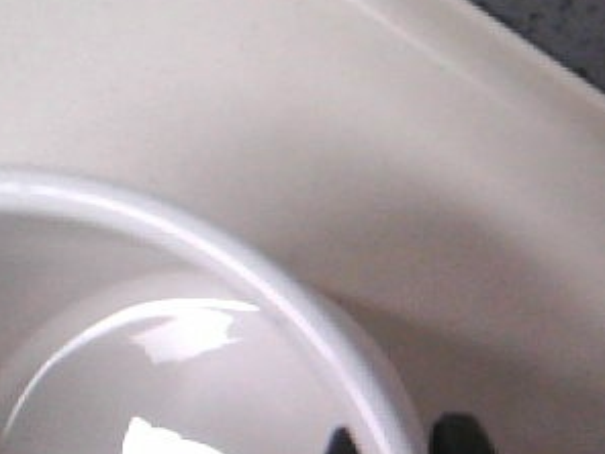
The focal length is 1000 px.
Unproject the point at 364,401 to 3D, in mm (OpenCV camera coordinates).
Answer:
(6, 18, 103)

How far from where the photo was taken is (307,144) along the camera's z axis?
195 millimetres

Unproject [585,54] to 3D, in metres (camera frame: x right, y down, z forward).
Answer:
(0.056, -0.034, 0.196)

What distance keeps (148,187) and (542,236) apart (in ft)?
0.250

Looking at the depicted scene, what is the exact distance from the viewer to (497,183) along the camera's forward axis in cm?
19.1

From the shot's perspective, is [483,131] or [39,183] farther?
[483,131]

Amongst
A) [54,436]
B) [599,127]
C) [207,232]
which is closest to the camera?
[207,232]

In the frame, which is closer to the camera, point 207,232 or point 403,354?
point 207,232

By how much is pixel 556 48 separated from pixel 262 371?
89mm

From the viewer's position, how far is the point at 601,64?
0.195 meters

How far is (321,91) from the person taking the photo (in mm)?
196

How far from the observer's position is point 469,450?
103mm

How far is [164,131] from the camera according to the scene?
19.7 centimetres

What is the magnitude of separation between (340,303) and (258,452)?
0.132 feet

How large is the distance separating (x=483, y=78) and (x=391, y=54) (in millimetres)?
19

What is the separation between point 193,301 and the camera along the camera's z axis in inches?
6.33

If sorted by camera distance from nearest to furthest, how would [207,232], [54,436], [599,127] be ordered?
[207,232], [54,436], [599,127]

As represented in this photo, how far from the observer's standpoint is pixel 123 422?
6.41 inches

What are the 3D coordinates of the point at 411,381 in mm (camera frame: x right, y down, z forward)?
(21, 29, 189)

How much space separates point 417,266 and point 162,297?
2.12 inches

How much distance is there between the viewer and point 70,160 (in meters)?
0.198

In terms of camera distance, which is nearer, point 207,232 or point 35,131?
point 207,232
